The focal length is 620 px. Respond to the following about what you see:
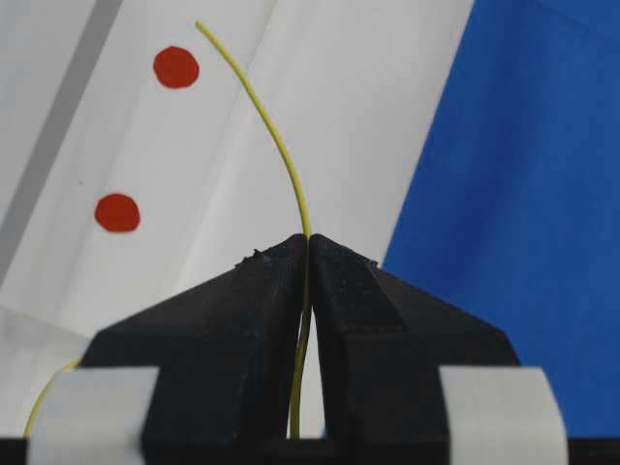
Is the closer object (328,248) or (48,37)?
(328,248)

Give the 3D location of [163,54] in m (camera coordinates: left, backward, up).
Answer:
(0.052, -0.236, 0.067)

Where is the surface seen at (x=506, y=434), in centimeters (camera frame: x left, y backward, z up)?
(-2.1, -6.3, -2.1)

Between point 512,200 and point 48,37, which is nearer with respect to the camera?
point 48,37

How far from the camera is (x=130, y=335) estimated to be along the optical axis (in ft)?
0.249

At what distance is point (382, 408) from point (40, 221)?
194 millimetres

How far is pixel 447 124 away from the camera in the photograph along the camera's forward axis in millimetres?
287

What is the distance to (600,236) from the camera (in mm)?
300

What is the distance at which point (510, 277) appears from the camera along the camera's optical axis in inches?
11.46

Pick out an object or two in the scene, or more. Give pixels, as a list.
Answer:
- solder [276,136]

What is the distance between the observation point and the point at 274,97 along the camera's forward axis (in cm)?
26.6

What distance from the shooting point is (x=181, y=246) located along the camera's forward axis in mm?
256

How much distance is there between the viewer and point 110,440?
0.062 metres

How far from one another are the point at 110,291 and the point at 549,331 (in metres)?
0.202

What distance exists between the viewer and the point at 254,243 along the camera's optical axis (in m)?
0.262

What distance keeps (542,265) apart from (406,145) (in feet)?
0.295

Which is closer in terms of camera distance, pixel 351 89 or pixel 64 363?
pixel 64 363

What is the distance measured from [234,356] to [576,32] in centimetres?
29.0
